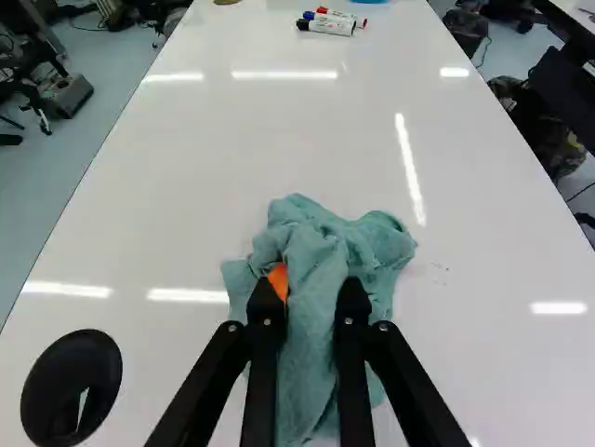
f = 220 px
> How far does pixel x=142, y=271 lie from the point of view of this shot? Tell me briefly.
Relative to the camera, pixel x=142, y=271 sits at a depth of 22.3 centimeters.
> If you measured straight from pixel x=101, y=77 to pixel x=552, y=318 with a ruler, what would you get? Tell me briefly.
Pixel x=101, y=77 and pixel x=552, y=318 are 293.8 centimeters apart.
> distance camera pixel x=533, y=268
Tell me briefly.
From where the picture was taken, pixel x=533, y=268 is about 21.9 centimeters away.
> Relative to the camera, is pixel x=64, y=80 farther off than pixel x=101, y=77?
No.
> Distance of pixel x=552, y=318 from the lens? Tell me briefly.
Pixel x=552, y=318 is at a depth of 19.6 centimeters.
